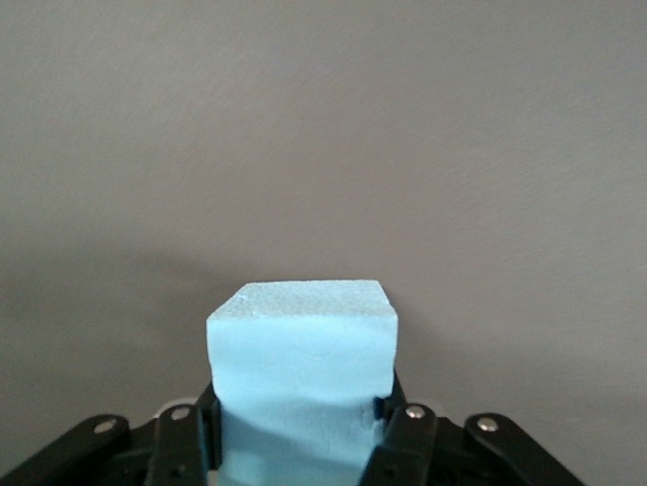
Q1. What's the length of the vector from the spot at 177,338 to the blue block at 302,379? (in inches) Roughly is fine.
A1. 4 in.

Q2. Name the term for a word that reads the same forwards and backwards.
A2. A word that reads the same forwards and backwards is called a palindrome.

Q3. What's the camera's distance to the spot at 280,135? (in inches) Roughly is fine.
A3. 7 in.

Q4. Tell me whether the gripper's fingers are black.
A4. Yes, they are black.

Q5. Give the depth of the blue block at 302,379 relative to the camera. (in inches) Roughly is fine.
A5. 5 in.

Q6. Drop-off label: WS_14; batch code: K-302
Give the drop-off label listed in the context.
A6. The drop-off label is WS_14.

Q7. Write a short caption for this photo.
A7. A black robot gripper holds a pale blue foam-like block against a plain grey background.

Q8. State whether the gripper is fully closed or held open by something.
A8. The gripper is partly open, with its fingers on either side of a light blue block.

